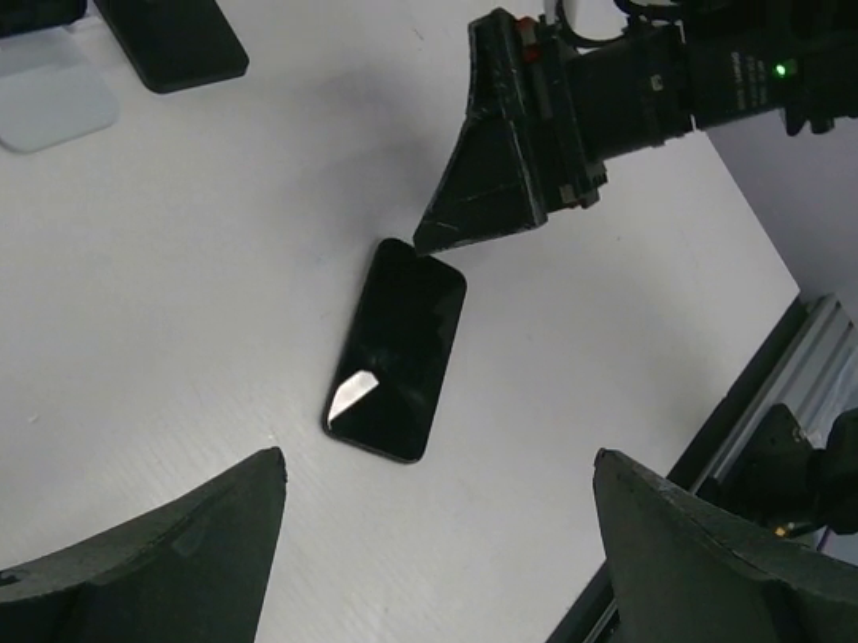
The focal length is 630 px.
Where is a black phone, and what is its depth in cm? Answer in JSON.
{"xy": [390, 373], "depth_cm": 40.8}
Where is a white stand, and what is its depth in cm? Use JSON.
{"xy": [34, 88], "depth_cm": 33.6}
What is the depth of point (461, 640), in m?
0.400
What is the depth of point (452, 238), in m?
0.345
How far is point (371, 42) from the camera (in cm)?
46.8
